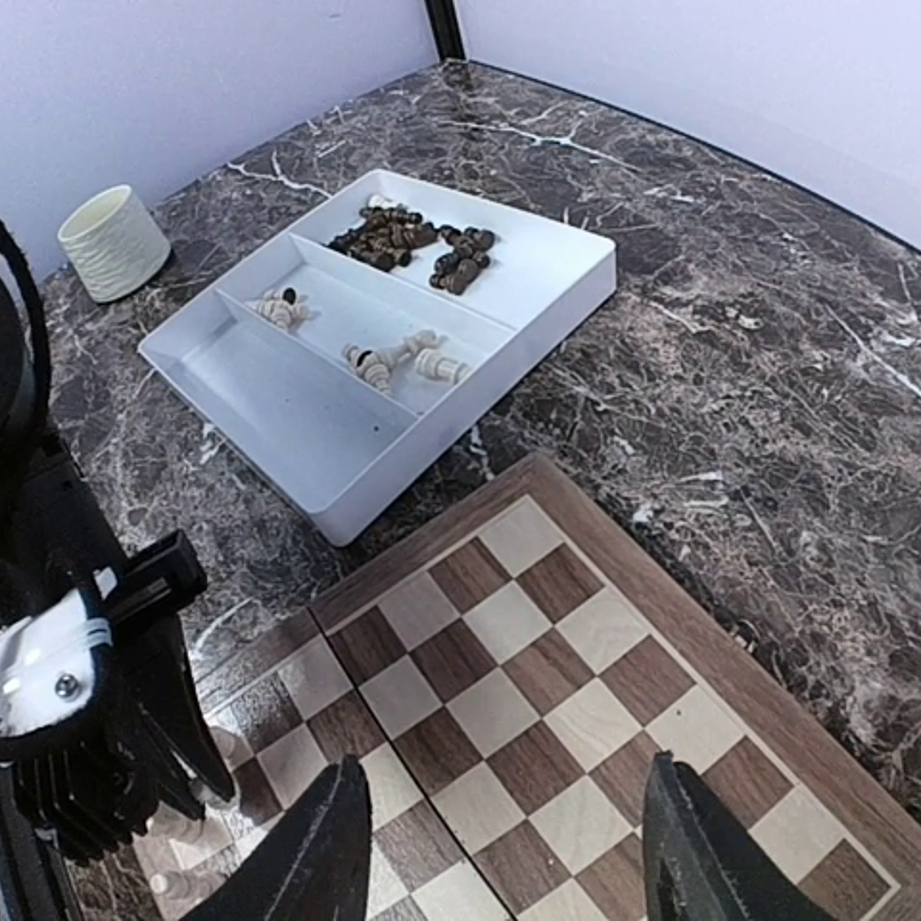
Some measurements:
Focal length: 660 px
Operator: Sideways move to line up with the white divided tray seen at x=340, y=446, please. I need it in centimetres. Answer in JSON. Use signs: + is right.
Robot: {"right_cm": -10.3}
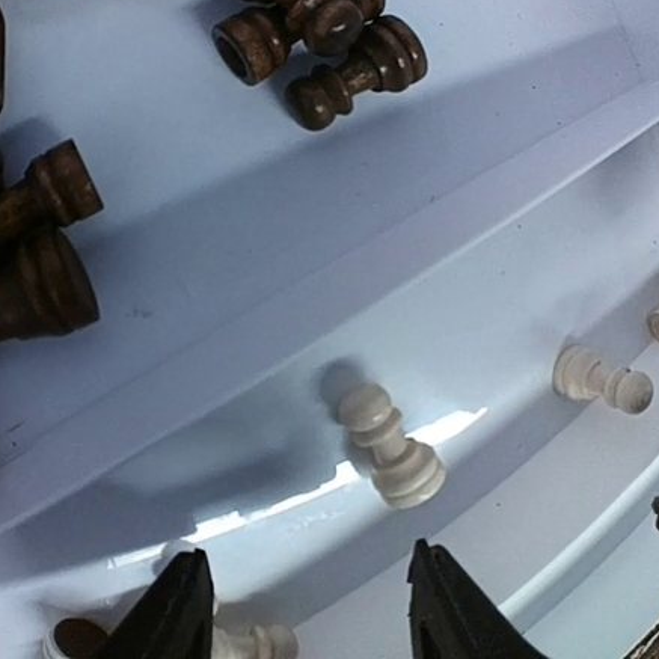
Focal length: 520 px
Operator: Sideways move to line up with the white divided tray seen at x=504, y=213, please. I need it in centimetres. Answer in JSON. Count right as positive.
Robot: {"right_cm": 3.3}
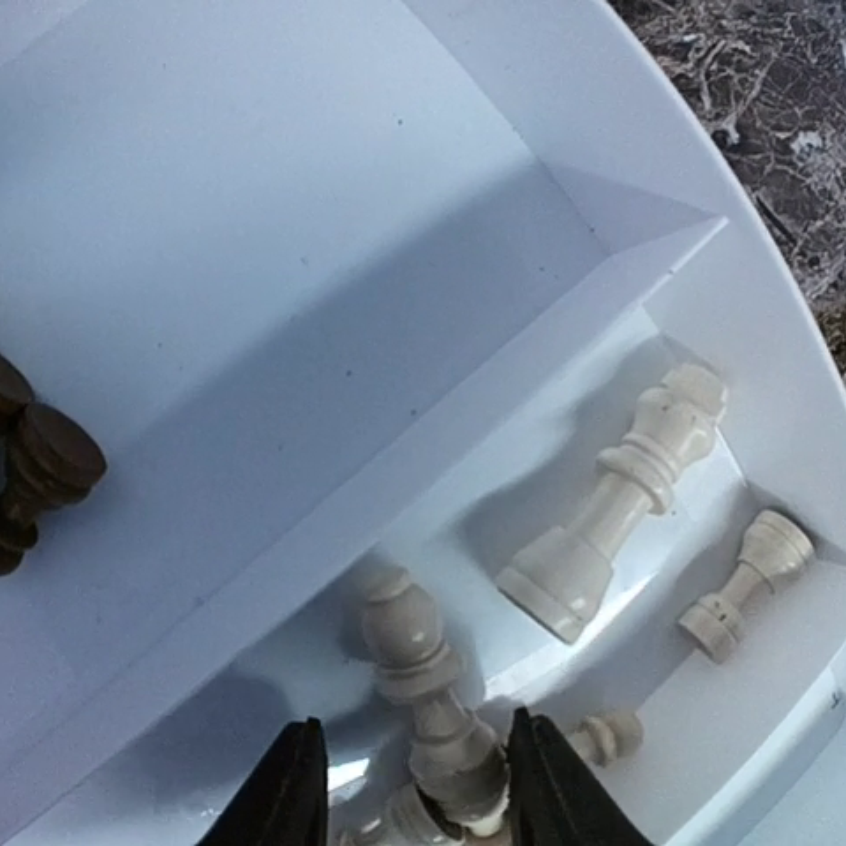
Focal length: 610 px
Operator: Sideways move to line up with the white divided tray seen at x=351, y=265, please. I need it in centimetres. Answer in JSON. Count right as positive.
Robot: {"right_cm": -1.1}
